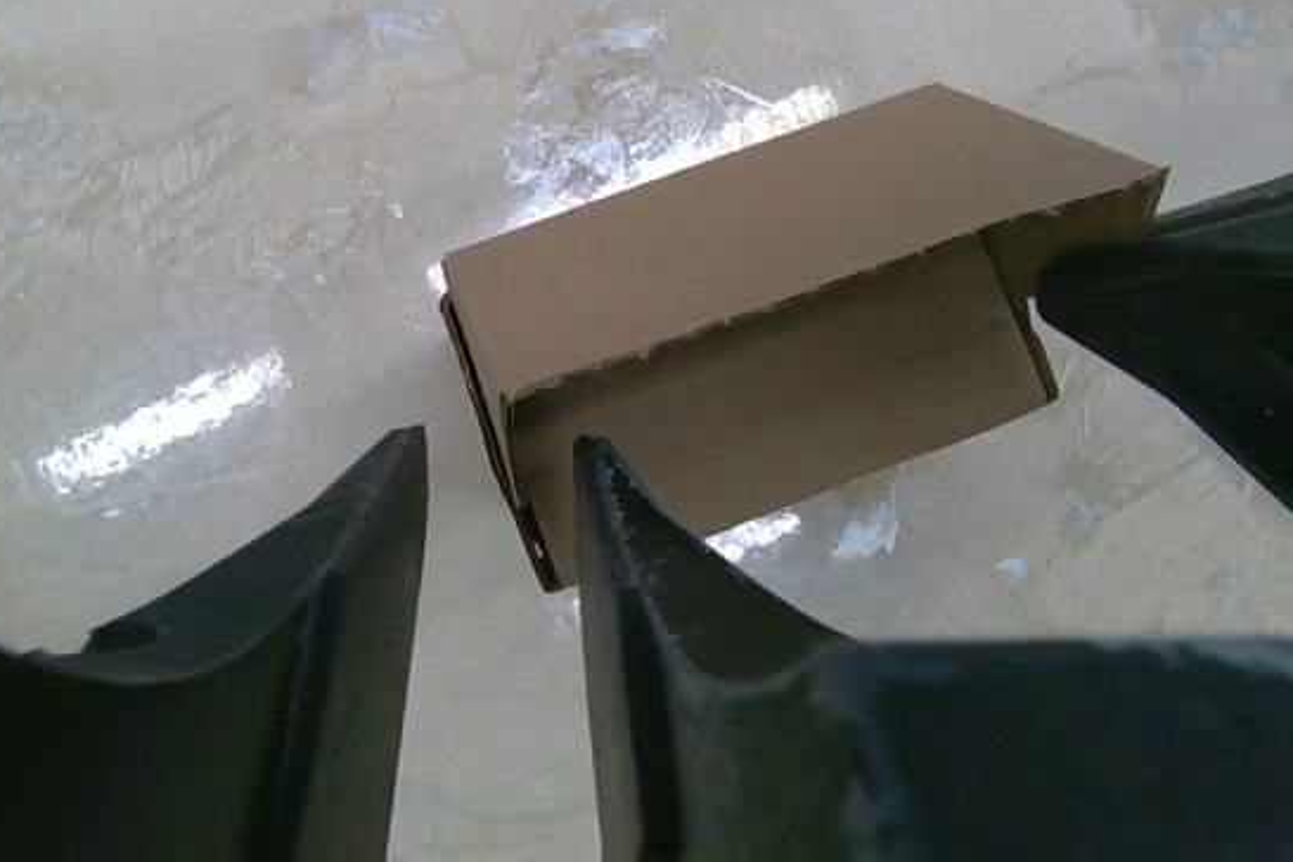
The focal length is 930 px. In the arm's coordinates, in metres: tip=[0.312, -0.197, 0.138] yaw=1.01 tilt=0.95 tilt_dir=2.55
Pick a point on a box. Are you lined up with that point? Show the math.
Box: at (728, 370)
Where the gripper would land, going straight down: (498, 445)
Gap right in the image ≈ 0.045 m
Gap up in the image ≈ 0.014 m
Image right, in the arm's axes = (cos(yaw), sin(yaw)) = (cos(1.01), sin(1.01)) = (0.532, 0.847)
Image up, in the arm's axes = (-sin(yaw), cos(yaw)) = (-0.847, 0.532)
Move = gap right * image right + gap up * image up = 0.045 * (0.532, 0.847) + 0.014 * (-0.847, 0.532) = (0.012, 0.046) m
Goal = tip + move = (0.312, -0.197) + (0.012, 0.046) = (0.324, -0.151) m
Length of the move = sqrt(0.012^2 + 0.046^2) = 0.048 m
Lined up (within 0.02 m)? 0.048 >= 0.02, so no
